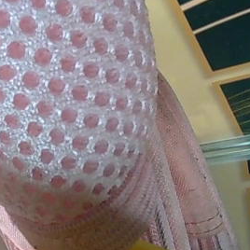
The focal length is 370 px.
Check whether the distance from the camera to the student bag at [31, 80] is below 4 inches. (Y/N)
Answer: Y
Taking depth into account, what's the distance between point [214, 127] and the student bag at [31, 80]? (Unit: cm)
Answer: Approx. 81.4 centimeters
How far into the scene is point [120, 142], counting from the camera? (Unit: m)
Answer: Approx. 0.065 meters
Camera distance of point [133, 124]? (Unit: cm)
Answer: Approx. 6.5 centimeters
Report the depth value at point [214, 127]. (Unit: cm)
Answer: Approx. 84.1 centimeters
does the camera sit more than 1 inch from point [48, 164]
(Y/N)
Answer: Y
